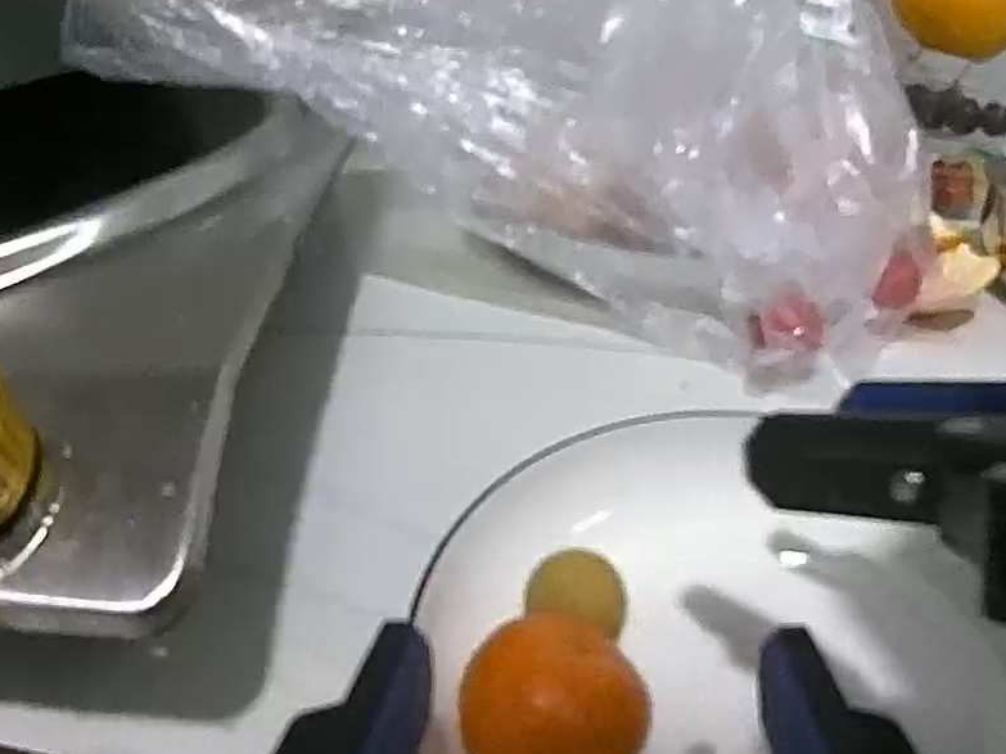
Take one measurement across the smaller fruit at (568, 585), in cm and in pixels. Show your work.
Physical size ≈ 2.4 cm
Edge pixels: (530, 574), (626, 603)
Apparent size = √((626 − 530)² + (603 − 574)²) = 100 px
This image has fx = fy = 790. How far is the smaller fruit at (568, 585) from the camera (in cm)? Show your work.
Depth = focal length × physical size ÷ apparent size = 790 × 2.4 ÷ 100 = 19.0 cm
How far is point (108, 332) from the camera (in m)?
0.163
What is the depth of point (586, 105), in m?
0.286
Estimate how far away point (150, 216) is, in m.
0.207
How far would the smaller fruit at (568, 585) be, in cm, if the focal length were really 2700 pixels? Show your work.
Depth = focal length × physical size ÷ apparent size = 2700 × 2.4 ÷ 100 = 64.8 cm
